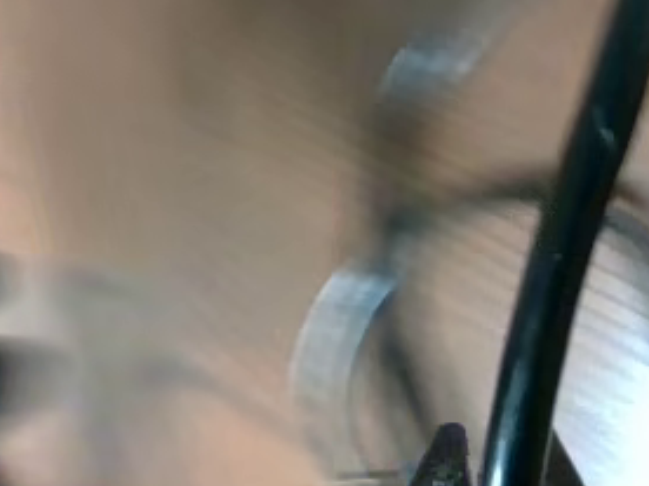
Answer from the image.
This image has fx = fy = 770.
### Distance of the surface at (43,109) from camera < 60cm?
yep

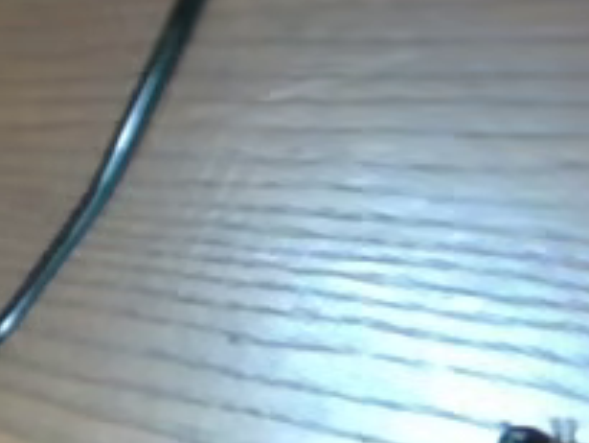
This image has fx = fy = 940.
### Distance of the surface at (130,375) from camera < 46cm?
yep

